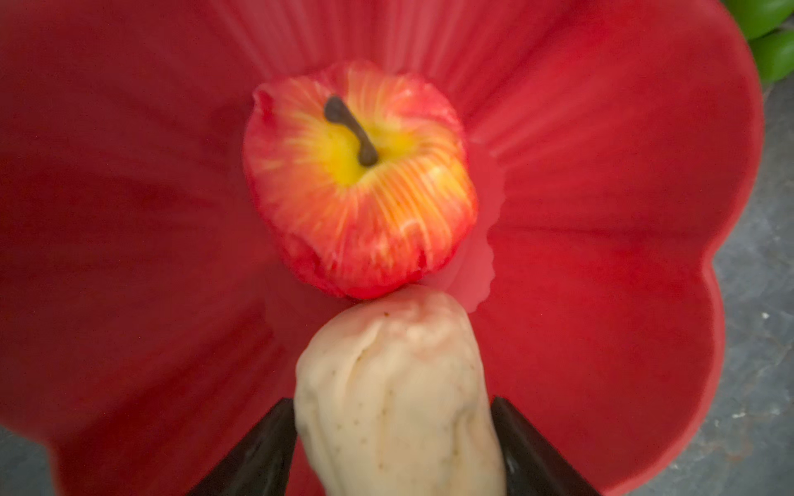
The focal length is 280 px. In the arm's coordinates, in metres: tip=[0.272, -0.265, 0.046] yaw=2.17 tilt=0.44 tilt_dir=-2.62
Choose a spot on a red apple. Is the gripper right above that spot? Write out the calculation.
Red apple: pixel (356, 180)
Where the gripper would land: (392, 412)
Gap right in the picture ≈ -0.010 m
Gap up in the picture ≈ 0.067 m
Picture right, in the arm's axes = (cos(yaw), sin(yaw)) = (cos(2.17), sin(2.17)) = (-0.564, 0.826)
Picture up, in the arm's axes = (-sin(yaw), cos(yaw)) = (-0.826, -0.564)
Move = gap right × picture right + gap up × picture up = -0.010 × (-0.564, 0.826) + 0.067 × (-0.826, -0.564) = (-0.050, -0.046) m
New position = tip + move = (0.272, -0.265) + (-0.050, -0.046) = (0.222, -0.311) m
Distance to move = √((-0.050)² + (-0.046)²) = 0.068 m
Lined up (within 0.02 m)? 0.068 ≥ 0.02, so no
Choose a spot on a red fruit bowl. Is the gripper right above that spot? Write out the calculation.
Red fruit bowl: pixel (601, 214)
Where the gripper would land: (392, 412)
Gap right in the picture ≈ 0.084 m
Gap up in the picture ≈ 0.065 m
Picture right, in the arm's axes = (cos(yaw), sin(yaw)) = (cos(2.17), sin(2.17)) = (-0.564, 0.826)
Picture up, in the arm's axes = (-sin(yaw), cos(yaw)) = (-0.826, -0.564)
Move = gap right × picture right + gap up × picture up = 0.084 × (-0.564, 0.826) + 0.065 × (-0.826, -0.564) = (-0.101, 0.033) m
New position = tip + move = (0.272, -0.265) + (-0.101, 0.033) = (0.171, -0.232) m
Distance to move = √((-0.101)² + 0.033²) = 0.106 m
Lined up (within 0.02 m)? 0.106 ≥ 0.02, so no
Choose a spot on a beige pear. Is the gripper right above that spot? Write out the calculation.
Beige pear: pixel (399, 387)
Where the gripper would land: (392, 412)
Gap right in the picture ≈ 0.001 m
Gap up in the picture ≈ 0.020 m
Picture right, in the arm's axes = (cos(yaw), sin(yaw)) = (cos(2.17), sin(2.17)) = (-0.564, 0.826)
Picture up, in the arm's axes = (-sin(yaw), cos(yaw)) = (-0.826, -0.564)
Move = gap right × picture right + gap up × picture up = 0.001 × (-0.564, 0.826) + 0.020 × (-0.826, -0.564) = (-0.017, -0.010) m
New position = tip + move = (0.272, -0.265) + (-0.017, -0.010) = (0.255, -0.275) m
Distance to move = √((-0.017)² + (-0.010)²) = 0.01972 m
Lined up (within 0.02 m)? 0.01972 < 0.02, so yes
